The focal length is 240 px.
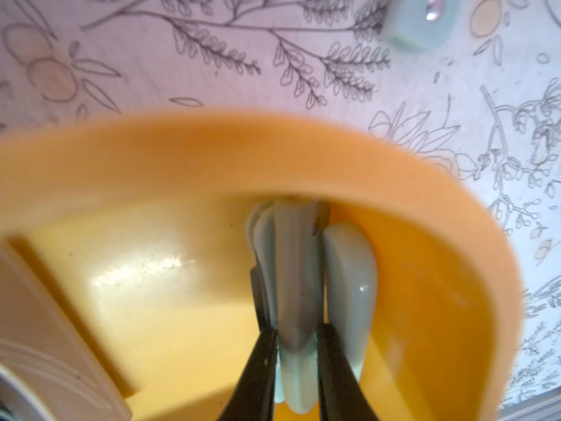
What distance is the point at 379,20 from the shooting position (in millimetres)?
70

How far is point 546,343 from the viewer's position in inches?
6.35

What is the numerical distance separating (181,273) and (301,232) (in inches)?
2.42

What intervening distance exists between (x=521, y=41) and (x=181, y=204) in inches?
5.42

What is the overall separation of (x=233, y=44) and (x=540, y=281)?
0.645 ft

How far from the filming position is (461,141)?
3.49 inches

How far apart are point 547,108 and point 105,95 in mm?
159

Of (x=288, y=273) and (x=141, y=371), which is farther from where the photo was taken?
(x=141, y=371)

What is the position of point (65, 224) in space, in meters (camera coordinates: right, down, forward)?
(-0.077, 0.005, 0.091)

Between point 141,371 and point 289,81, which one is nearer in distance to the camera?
point 289,81

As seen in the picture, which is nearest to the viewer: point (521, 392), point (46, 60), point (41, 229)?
point (46, 60)

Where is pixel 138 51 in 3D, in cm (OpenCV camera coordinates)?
(-3.9, -4.1, 6.8)

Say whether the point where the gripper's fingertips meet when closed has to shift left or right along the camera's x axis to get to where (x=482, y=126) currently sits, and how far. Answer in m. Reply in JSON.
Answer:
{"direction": "right", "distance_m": 0.072}

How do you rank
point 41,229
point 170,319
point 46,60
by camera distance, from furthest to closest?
point 170,319 > point 41,229 > point 46,60

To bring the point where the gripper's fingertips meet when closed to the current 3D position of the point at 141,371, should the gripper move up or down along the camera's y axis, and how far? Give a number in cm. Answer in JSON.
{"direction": "down", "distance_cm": 2.7}

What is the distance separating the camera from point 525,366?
7.15 inches

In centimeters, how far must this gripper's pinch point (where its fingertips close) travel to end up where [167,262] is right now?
6.5

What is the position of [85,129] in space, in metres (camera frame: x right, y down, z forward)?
(-0.064, -0.025, 0.082)

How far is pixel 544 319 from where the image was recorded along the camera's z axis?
146mm

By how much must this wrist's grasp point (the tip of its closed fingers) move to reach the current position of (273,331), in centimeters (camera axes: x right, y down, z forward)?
(-0.9, -0.8, -0.6)

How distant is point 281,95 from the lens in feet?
0.250

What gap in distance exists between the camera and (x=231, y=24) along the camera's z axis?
2.67 inches

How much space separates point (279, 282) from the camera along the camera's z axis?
0.286ft

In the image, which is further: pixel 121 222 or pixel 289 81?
pixel 121 222

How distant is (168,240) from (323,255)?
66 millimetres

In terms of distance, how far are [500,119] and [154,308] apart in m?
0.165

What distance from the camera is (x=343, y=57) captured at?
0.073 metres
